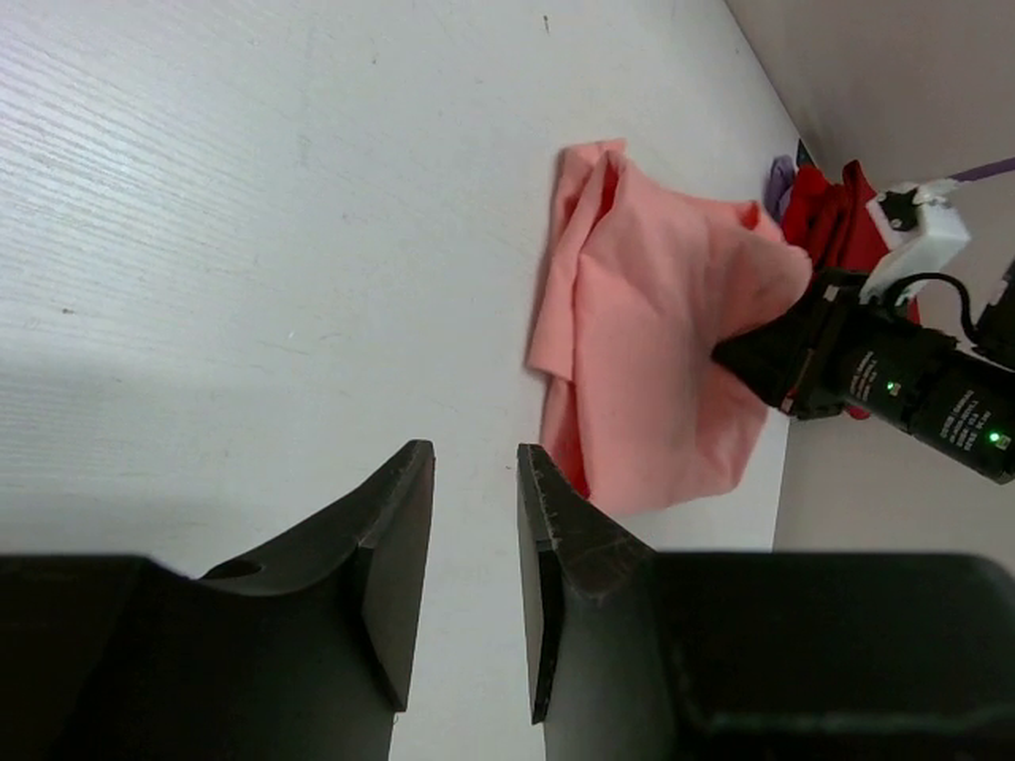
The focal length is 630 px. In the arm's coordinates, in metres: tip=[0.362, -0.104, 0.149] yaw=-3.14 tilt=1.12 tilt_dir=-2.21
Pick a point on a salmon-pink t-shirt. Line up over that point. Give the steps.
Salmon-pink t-shirt: at (651, 365)
Going straight down, the gripper lands at: (205, 411)
Error right in the picture ≈ 0.315 m
Error up in the picture ≈ 0.007 m
Picture right, in the arm's axes = (cos(yaw), sin(yaw)) = (cos(-3.14), sin(-3.14)) = (-1.000, -0.002)
Picture up, in the arm's axes = (-sin(yaw), cos(yaw)) = (0.002, -1.000)
Move = error right × picture right + error up × picture up = 0.315 × (-1.000, -0.002) + 0.007 × (0.002, -1.000) = (-0.315, -0.008) m
Goal = tip + move = (0.362, -0.104) + (-0.315, -0.008) = (0.047, -0.112) m
Length of the move = √((-0.315)² + (-0.008)²) = 0.315 m
Lined up already (within 0.02 m)? 0.315 ≥ 0.02, so no
